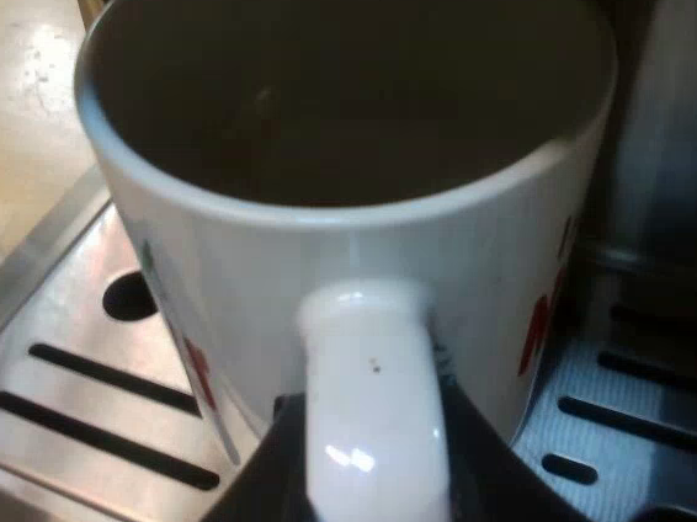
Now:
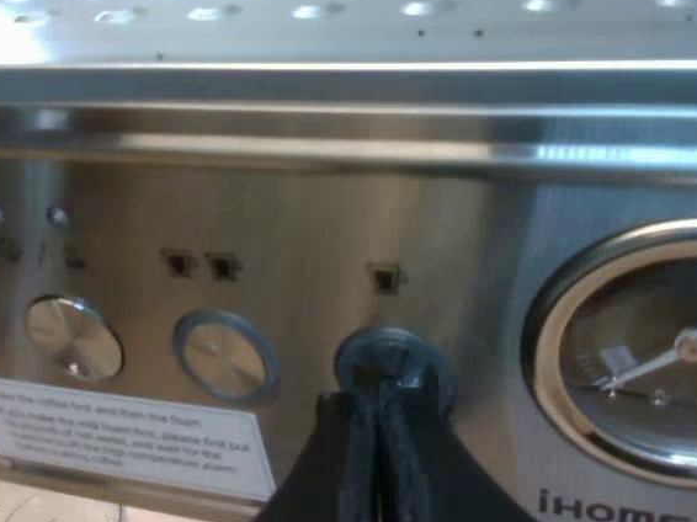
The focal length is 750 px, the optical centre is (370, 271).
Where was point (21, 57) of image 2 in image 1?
out of view
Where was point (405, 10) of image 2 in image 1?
out of view
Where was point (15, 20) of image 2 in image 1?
out of view
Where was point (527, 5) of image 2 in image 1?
out of view
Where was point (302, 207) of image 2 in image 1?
out of view
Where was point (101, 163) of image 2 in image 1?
out of view
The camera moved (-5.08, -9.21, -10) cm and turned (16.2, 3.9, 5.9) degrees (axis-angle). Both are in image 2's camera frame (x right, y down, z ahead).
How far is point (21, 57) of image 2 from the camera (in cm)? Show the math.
Match in image 1: out of view, so can't triangulate
Depth ≈ 11.0 cm
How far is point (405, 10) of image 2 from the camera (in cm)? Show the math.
Match in image 1: out of view, so can't triangulate
Depth ≈ 10.5 cm
